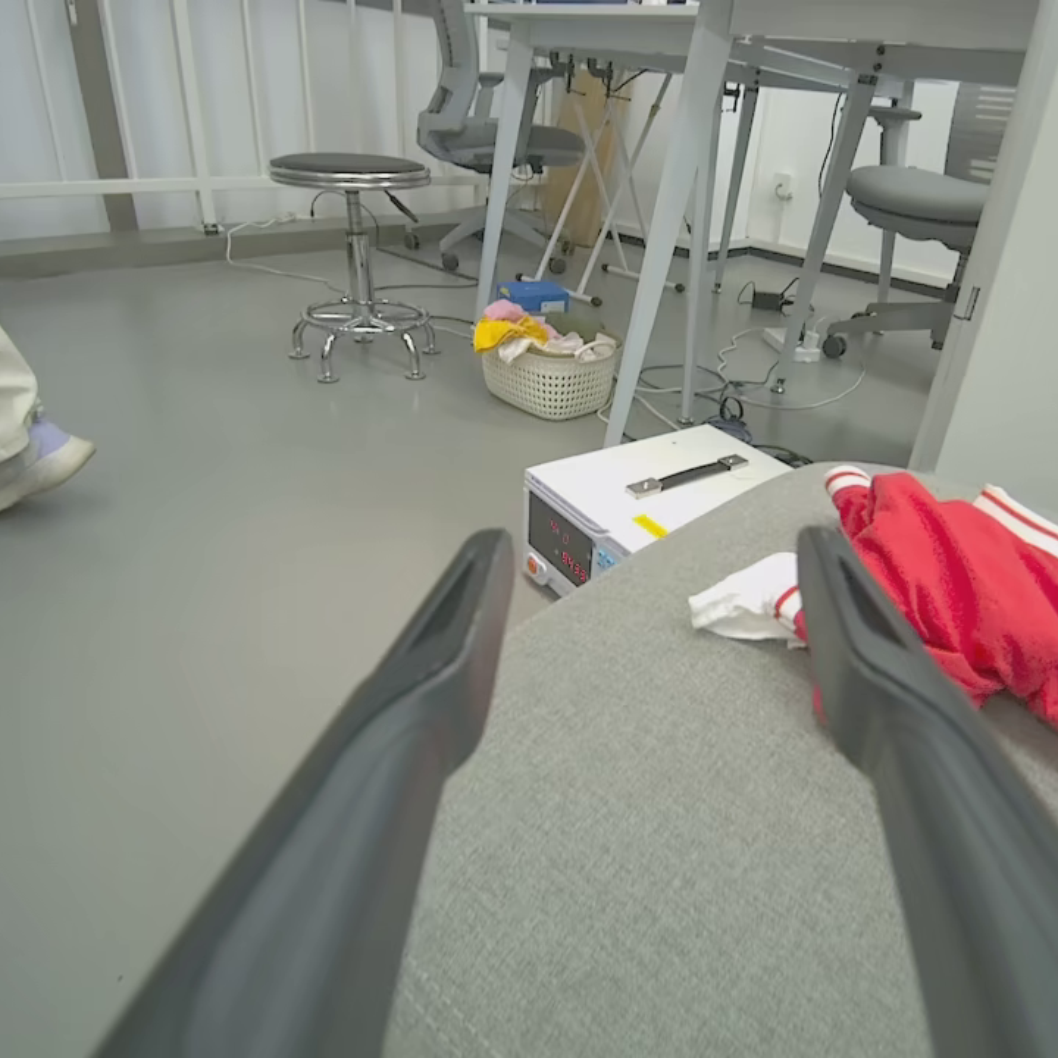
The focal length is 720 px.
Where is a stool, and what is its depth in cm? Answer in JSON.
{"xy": [351, 174], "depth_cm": 142.5}
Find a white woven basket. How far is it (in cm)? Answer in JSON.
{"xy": [554, 387], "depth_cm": 142.5}
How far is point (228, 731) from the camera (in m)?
0.747
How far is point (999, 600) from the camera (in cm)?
29.0
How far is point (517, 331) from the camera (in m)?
1.420
